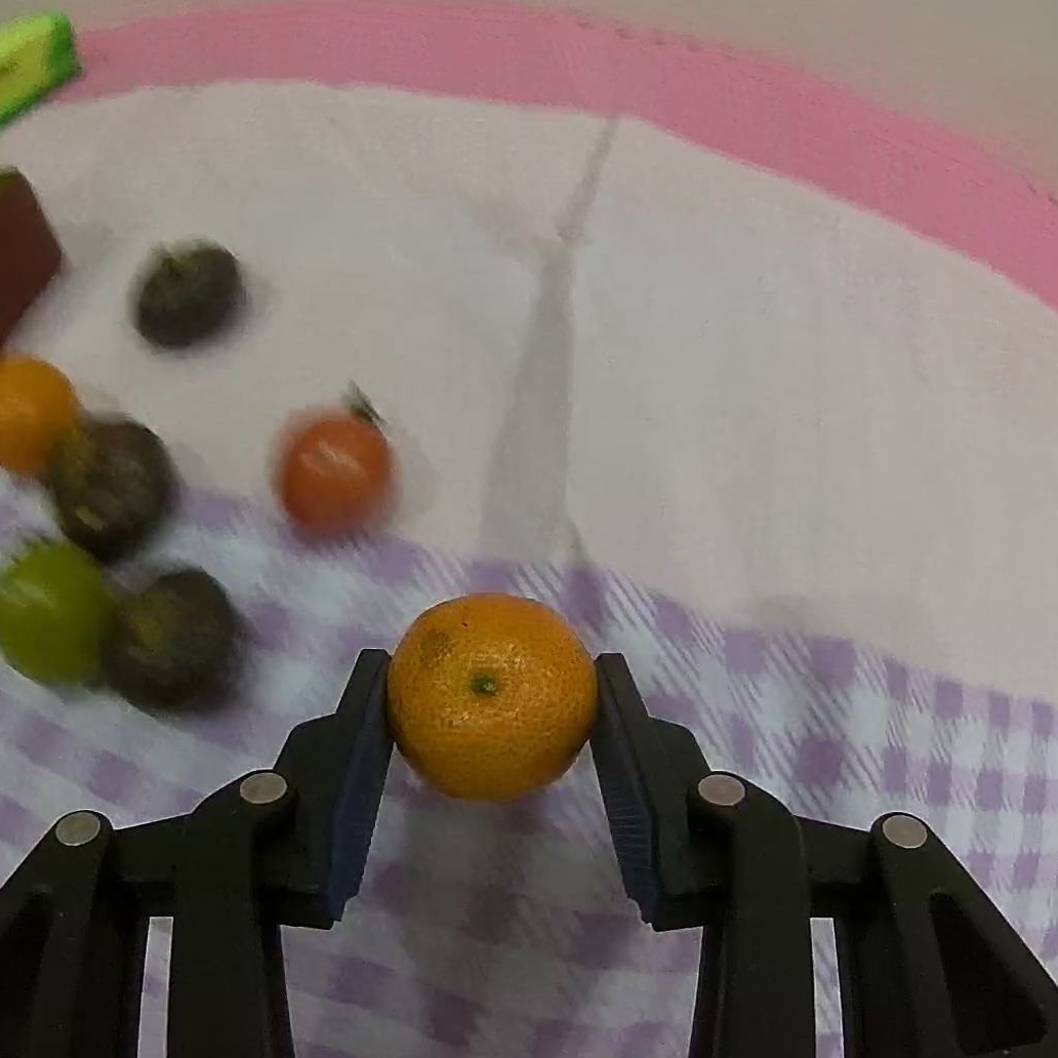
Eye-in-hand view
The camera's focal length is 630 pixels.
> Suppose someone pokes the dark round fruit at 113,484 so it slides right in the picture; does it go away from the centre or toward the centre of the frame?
toward the centre
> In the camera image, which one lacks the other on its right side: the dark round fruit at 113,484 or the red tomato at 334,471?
the red tomato
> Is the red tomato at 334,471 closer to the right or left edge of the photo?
left
